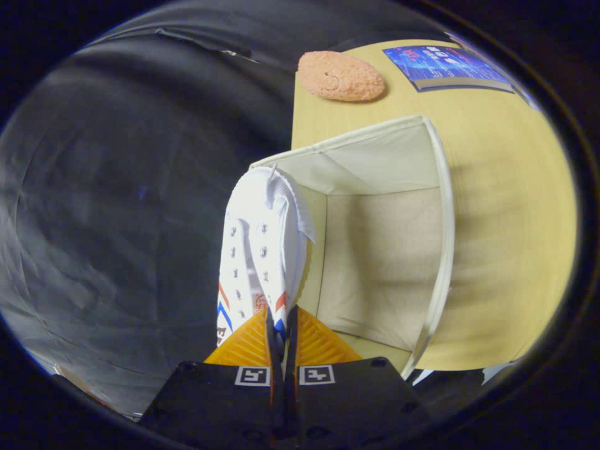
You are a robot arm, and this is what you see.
the surface at (387, 336) distance to camera - 27 cm
Euclidean distance the surface at (429, 115) to the surface at (125, 242) - 62 cm
the surface at (387, 336) ↔ the surface at (219, 197) distance - 49 cm
farther from viewpoint the surface at (125, 242) vs the surface at (218, 207) - the surface at (218, 207)
camera depth of the surface at (429, 115) - 23 cm
the surface at (347, 102) depth (from camera) - 34 cm
the surface at (341, 322) vs the surface at (219, 197) nearer camera - the surface at (341, 322)
direct distance the surface at (341, 322)–the surface at (347, 102) - 50 cm
